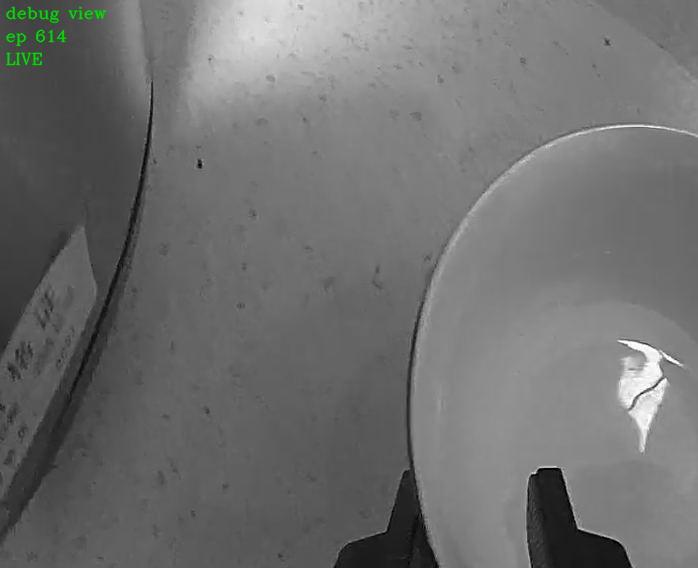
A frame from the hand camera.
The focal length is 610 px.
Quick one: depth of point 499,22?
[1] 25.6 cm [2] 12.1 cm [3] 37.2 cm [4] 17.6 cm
1
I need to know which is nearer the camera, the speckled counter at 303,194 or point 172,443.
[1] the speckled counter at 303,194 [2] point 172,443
2
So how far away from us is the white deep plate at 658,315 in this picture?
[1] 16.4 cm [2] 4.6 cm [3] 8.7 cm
1
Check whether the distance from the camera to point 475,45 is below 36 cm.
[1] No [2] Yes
2
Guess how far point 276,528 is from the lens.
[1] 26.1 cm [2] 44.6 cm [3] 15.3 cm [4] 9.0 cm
3
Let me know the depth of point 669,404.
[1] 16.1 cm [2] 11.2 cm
1
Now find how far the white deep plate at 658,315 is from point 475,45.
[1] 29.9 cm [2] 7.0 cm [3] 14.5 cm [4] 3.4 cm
3
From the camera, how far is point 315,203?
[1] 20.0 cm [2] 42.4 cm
1
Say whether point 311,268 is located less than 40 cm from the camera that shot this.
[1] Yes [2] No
1
